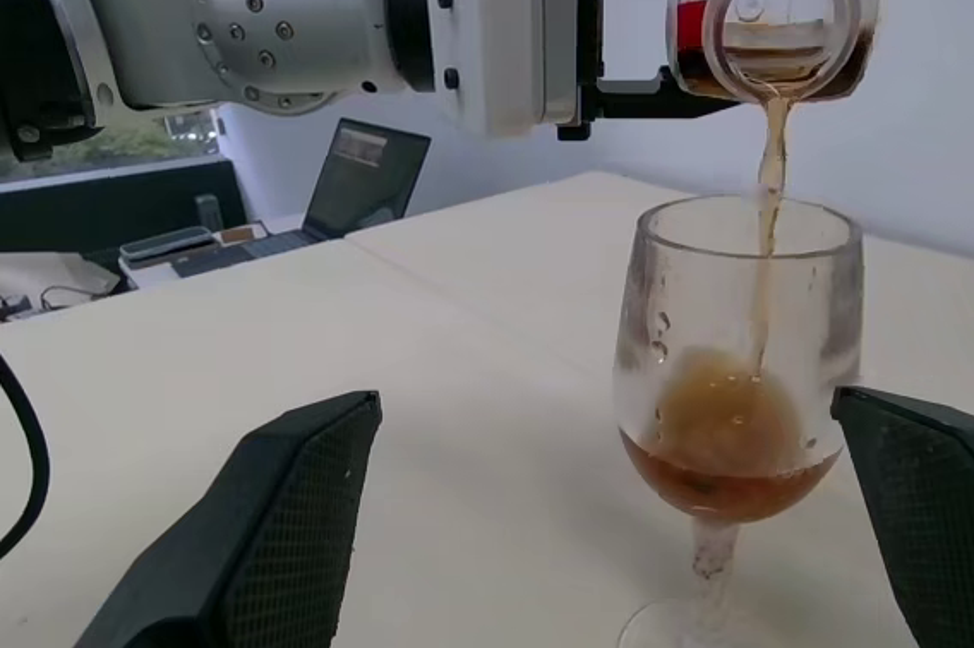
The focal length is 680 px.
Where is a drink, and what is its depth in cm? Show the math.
Location: (722, 451)
Edges: (668, 387), (787, 506)
Apparent span = √((787 − 668)² + (506 − 387)²) = 168 px
Physical span ≈ 4.8 cm
Depth = focal length × physical span ÷ apparent span = 680 × 4.8 ÷ 168 = 19.4 cm
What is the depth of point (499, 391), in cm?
45.0
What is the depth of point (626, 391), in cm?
19.9
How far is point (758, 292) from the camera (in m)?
0.167
